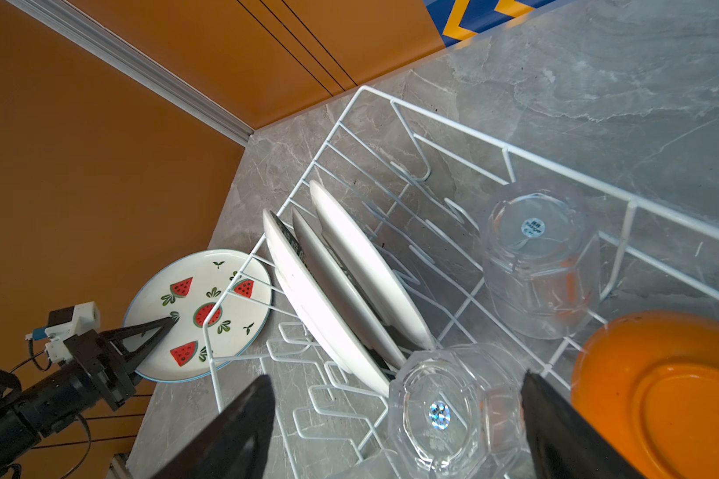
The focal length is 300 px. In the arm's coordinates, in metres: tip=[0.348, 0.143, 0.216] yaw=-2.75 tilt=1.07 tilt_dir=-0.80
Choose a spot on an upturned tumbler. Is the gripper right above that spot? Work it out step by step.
Upturned tumbler: at (450, 411)
Where the gripper would land: (493, 388)
Error right in the image ≈ -0.024 m
Error up in the image ≈ -0.011 m
Image right, in the arm's axes = (cos(yaw), sin(yaw)) = (cos(-2.75), sin(-2.75)) = (-0.924, -0.382)
Image up, in the arm's axes = (-sin(yaw), cos(yaw)) = (0.382, -0.924)
Move = error right × image right + error up × image up = -0.024 × (-0.924, -0.382) + (-0.011) × (0.382, -0.924) = (0.018, 0.019) m
Target = tip + move = (0.348, 0.143) + (0.018, 0.019) = (0.366, 0.162) m
Distance to move = √(0.018² + 0.019²) = 0.026 m
Lined up (within 0.02 m)? 0.026 ≥ 0.02, so no
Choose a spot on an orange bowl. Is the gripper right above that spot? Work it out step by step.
Orange bowl: at (698, 402)
Where the gripper would land: (493, 388)
Error right in the image ≈ 0.088 m
Error up in the image ≈ -0.006 m
Image right, in the arm's axes = (cos(yaw), sin(yaw)) = (cos(-2.75), sin(-2.75)) = (-0.924, -0.382)
Image up, in the arm's axes = (-sin(yaw), cos(yaw)) = (0.382, -0.924)
Move = error right × image right + error up × image up = 0.088 × (-0.924, -0.382) + (-0.006) × (0.382, -0.924) = (-0.084, -0.028) m
Target = tip + move = (0.348, 0.143) + (-0.084, -0.028) = (0.264, 0.115) m
Distance to move = √((-0.084)² + (-0.028)²) = 0.089 m
Lined up (within 0.02 m)? 0.089 ≥ 0.02, so no
